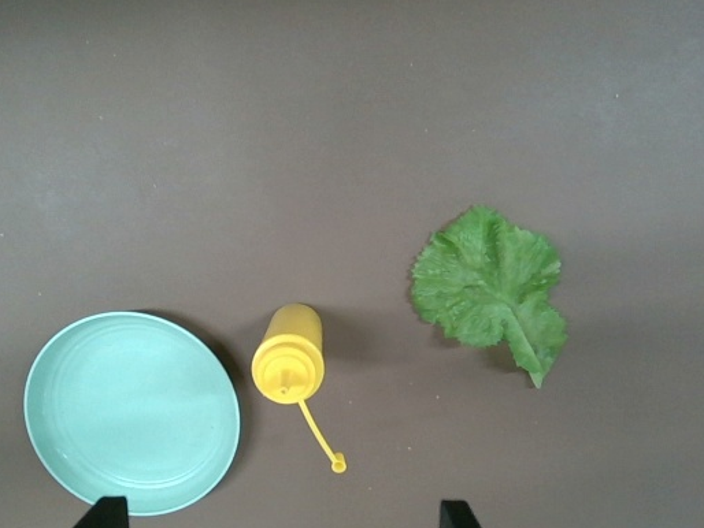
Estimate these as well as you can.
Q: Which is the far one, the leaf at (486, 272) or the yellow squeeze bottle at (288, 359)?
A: The leaf sits farther back.
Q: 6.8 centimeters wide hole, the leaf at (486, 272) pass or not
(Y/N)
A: N
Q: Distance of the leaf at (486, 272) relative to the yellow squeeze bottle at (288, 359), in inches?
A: Around 8.5 inches, point to point.
